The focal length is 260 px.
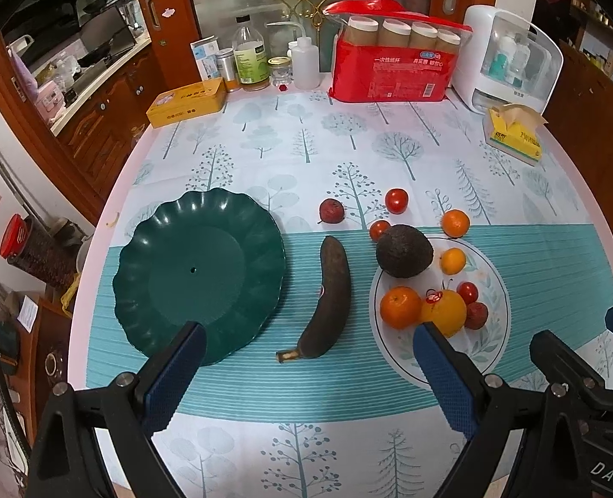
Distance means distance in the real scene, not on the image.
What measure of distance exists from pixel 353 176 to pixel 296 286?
0.624 ft

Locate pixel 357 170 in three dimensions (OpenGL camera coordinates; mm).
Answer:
(78, 119, -385)

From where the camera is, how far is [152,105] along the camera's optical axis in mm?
476

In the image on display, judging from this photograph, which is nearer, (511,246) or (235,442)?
(235,442)

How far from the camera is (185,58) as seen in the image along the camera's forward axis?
0.501 m

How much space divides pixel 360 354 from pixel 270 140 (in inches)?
14.41

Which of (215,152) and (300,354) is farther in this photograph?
(215,152)

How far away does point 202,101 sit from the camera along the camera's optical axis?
0.469m

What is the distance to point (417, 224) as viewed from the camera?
1.098 feet

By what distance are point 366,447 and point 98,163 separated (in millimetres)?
1543

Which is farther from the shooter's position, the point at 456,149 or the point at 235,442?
the point at 456,149

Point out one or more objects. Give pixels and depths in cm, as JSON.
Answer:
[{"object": "worktop", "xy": [266, 141], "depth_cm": 43.0}, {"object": "dark banana", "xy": [330, 300], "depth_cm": 26.1}, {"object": "green plate", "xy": [200, 279], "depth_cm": 30.3}]

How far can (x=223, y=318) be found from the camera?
27.7 centimetres

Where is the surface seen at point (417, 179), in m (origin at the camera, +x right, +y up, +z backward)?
(0.171, 0.109, -0.375)

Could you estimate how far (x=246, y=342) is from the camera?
0.812ft

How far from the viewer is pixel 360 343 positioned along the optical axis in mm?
265

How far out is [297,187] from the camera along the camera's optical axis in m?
0.373

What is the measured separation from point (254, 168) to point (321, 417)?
35.5cm
